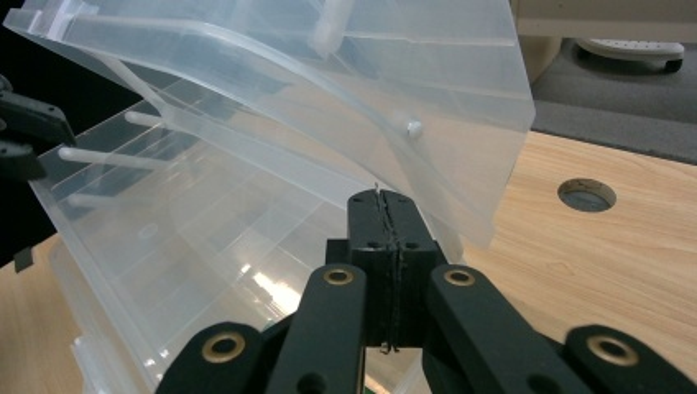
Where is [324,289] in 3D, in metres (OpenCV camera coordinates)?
(-0.004, 0.018, 0.068)

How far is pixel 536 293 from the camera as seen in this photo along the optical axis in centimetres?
29.3

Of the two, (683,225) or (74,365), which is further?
(74,365)

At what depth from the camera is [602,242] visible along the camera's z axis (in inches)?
12.34

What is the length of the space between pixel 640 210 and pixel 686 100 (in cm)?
140.0

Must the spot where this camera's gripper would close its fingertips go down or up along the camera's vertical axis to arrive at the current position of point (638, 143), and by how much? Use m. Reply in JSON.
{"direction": "up", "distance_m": 0.185}

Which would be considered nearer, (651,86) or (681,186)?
(681,186)

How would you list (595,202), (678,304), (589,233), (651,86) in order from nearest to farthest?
1. (678,304)
2. (589,233)
3. (595,202)
4. (651,86)

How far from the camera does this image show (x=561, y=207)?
35.1cm

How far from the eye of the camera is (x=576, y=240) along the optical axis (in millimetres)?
320

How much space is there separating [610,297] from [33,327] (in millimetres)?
563

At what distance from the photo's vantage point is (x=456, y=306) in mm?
64

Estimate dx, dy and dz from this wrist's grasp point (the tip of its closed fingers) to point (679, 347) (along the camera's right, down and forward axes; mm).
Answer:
(217, 96, 130)

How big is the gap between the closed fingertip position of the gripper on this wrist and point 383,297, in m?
0.034

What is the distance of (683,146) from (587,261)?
122.9cm

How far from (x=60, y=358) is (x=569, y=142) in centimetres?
59.2

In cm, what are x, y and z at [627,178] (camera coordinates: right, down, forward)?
(28.3, -1.9, 35.9)

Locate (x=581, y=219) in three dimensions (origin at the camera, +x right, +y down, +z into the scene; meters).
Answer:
(0.221, 0.021, 0.336)

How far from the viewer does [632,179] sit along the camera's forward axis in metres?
0.356

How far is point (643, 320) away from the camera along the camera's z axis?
259 millimetres

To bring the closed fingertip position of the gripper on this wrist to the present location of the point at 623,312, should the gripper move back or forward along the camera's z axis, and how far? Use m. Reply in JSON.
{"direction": "forward", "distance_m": 0.154}

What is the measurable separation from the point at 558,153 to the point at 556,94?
4.335 ft

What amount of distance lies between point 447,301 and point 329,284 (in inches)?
0.88

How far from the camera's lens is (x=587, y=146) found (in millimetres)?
404

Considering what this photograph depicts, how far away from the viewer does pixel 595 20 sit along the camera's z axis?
3.624ft

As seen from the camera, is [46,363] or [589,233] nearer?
[589,233]

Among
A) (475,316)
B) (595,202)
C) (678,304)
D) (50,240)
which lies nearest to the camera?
(475,316)
